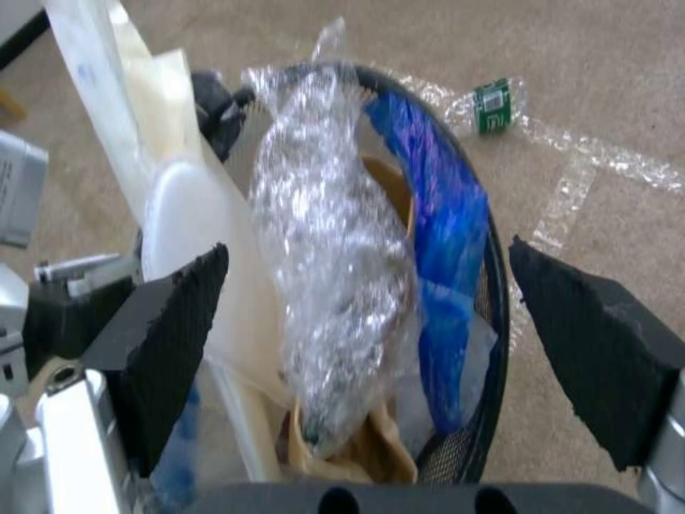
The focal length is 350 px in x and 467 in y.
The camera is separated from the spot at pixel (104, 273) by 20 centimeters.
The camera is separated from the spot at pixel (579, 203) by 57 centimeters.
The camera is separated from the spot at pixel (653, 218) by 53 centimeters.
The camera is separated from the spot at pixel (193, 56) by 114 centimeters.
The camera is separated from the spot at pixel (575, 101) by 66 centimeters.
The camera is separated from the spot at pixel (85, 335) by 18 centimeters.
